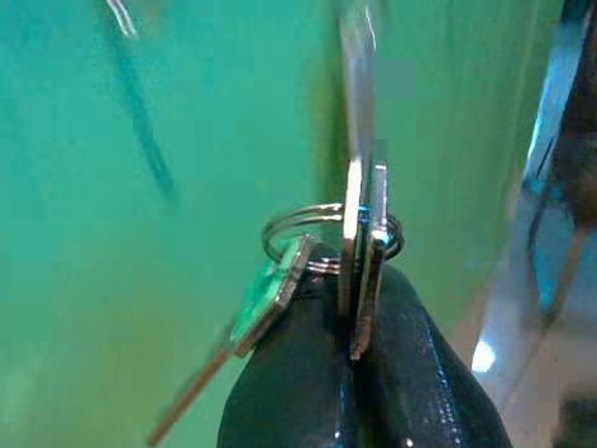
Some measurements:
> distance camera the spot at pixel 29,217
Options: 26.1 cm | 13.0 cm
13.0 cm
> Let me know the depth of the spot at pixel 332,275.
Options: 8.8 cm | 4.1 cm | 18.9 cm
8.8 cm
> Depth reading at the spot at pixel 340,356?
Options: 1.5 cm | 4.2 cm | 7.0 cm | 2.5 cm
7.0 cm
> Could you work out the distance between the spot at pixel 96,155 and the spot at pixel 332,275?
Options: 13.6 cm | 8.4 cm
8.4 cm
> What depth would a depth sensor at the camera report for the spot at pixel 48,204?
Options: 6.4 cm | 13.3 cm | 27.7 cm
13.3 cm
> How far are the spot at pixel 257,366 and the spot at pixel 48,204 from each other?
Options: 13.4 cm | 8.9 cm | 20.2 cm
8.9 cm
